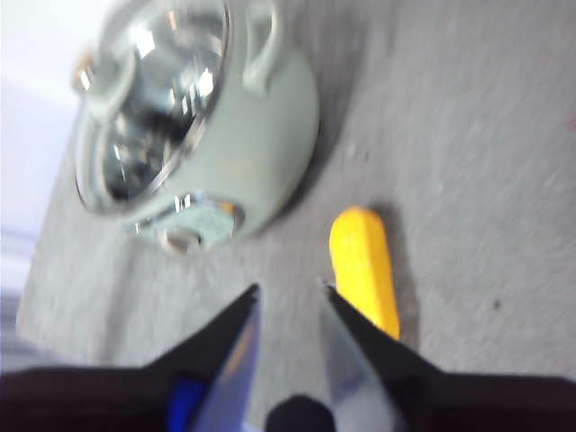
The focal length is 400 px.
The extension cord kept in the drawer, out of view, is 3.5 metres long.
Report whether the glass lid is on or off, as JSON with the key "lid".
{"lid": "on"}
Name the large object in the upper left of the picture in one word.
Pot
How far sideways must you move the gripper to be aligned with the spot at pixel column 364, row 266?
52 millimeters right
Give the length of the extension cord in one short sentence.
The extension cord is 3.5 metres long.
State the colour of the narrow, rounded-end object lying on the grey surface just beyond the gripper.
Yellow
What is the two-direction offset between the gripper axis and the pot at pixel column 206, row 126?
66 millimeters left / 24 millimeters up
